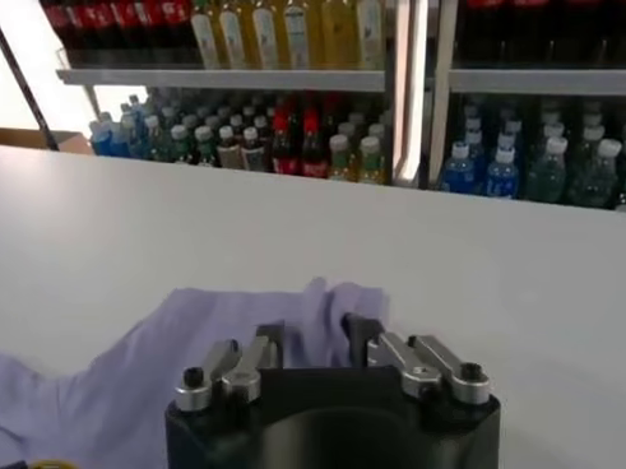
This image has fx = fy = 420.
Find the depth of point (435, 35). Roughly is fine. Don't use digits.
Seventy centimetres
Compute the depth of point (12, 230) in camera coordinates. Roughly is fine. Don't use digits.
Thirty-five centimetres
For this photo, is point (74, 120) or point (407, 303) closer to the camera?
Point (407, 303)
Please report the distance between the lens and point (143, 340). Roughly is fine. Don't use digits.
Twenty-four centimetres
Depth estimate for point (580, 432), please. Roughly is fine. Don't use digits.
Eighteen centimetres
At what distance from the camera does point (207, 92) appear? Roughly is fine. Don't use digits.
One hundred twenty-two centimetres
